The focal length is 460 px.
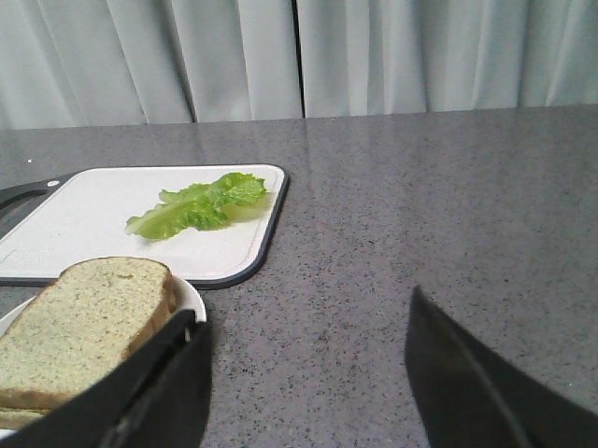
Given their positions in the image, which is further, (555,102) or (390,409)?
(555,102)

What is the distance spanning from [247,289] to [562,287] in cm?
27.0

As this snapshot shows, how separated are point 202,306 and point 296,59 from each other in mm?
491

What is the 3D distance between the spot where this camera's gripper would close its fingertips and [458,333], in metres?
0.038

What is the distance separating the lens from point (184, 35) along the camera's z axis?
28.69 inches

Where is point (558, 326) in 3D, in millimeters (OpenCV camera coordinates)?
(199, 86, 353)

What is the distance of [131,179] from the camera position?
62.7cm

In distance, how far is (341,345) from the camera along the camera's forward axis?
1.165ft

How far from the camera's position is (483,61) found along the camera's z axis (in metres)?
0.698

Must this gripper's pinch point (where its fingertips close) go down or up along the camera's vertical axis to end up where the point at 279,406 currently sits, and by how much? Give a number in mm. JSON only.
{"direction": "down", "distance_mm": 100}

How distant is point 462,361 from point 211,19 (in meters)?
0.737

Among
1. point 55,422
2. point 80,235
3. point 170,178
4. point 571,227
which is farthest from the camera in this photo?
point 170,178

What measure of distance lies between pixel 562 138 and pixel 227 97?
20.24 inches

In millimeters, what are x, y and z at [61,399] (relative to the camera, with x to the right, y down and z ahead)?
(-150, 119, 297)

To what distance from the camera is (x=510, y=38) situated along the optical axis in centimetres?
67.7

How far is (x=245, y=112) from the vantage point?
2.631ft

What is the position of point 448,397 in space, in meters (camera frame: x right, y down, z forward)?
(0.029, 0.035, 0.088)

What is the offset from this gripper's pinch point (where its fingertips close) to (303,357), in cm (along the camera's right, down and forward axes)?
(0.2, 7.7, 23.3)

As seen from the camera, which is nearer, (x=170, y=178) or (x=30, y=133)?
(x=170, y=178)

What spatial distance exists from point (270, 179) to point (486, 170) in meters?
0.268

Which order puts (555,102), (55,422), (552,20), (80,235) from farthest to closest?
(555,102) → (552,20) → (80,235) → (55,422)

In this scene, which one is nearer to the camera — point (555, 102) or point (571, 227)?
point (571, 227)

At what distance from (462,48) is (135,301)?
59.6 cm

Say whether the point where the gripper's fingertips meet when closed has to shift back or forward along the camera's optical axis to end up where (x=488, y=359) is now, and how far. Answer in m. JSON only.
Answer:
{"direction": "back", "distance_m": 0.033}

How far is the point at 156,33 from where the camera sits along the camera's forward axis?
0.736 m

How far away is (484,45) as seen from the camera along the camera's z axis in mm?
685

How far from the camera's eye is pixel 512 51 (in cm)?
68.8
